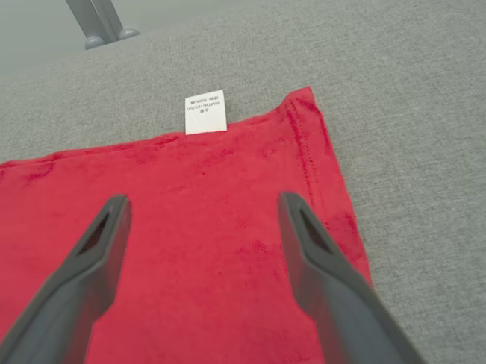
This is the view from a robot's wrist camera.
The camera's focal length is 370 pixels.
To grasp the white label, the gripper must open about 1 inch.
